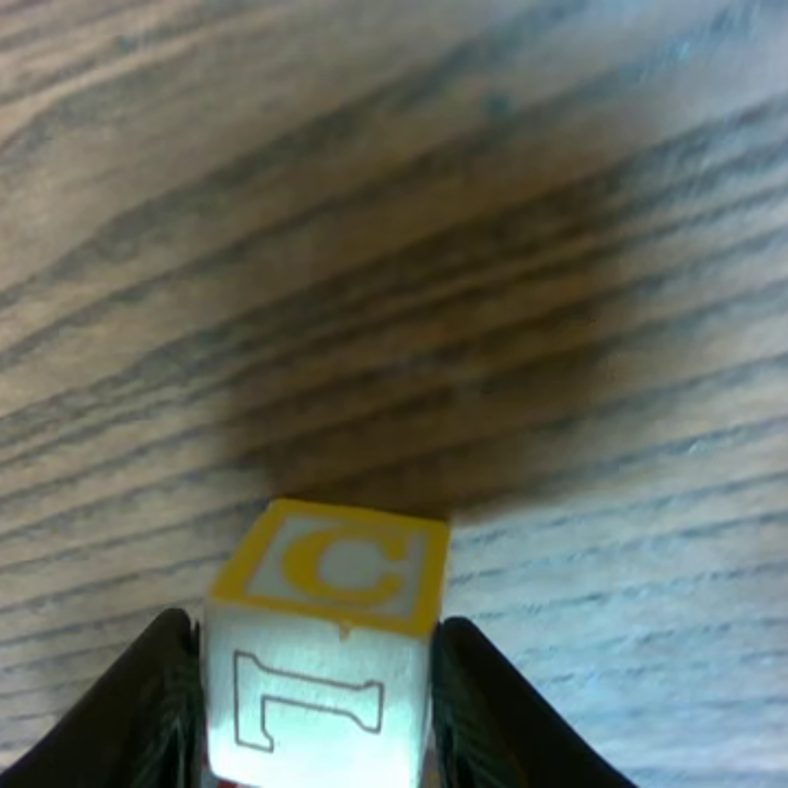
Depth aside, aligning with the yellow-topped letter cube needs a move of 0.0cm left and 1.1cm up.
